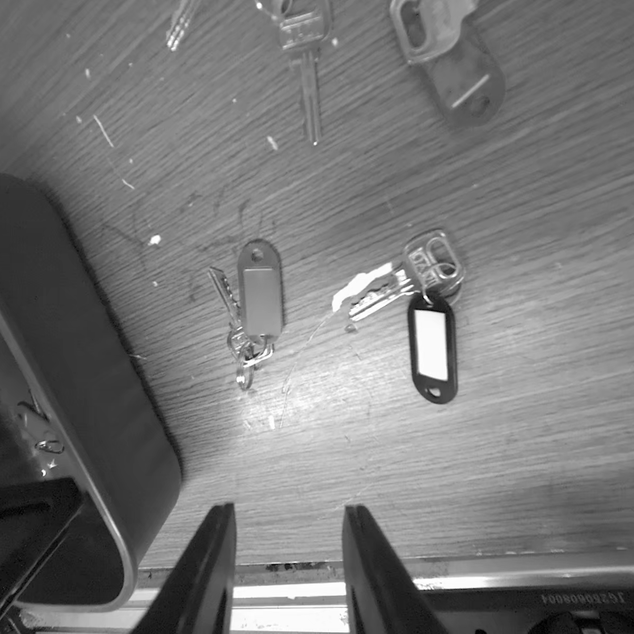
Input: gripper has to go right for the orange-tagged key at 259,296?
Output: no
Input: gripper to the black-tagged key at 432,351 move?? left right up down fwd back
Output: 5.8 centimetres to the right, 0.4 centimetres up and 7.4 centimetres forward
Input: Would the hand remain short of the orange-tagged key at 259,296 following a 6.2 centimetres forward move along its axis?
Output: yes
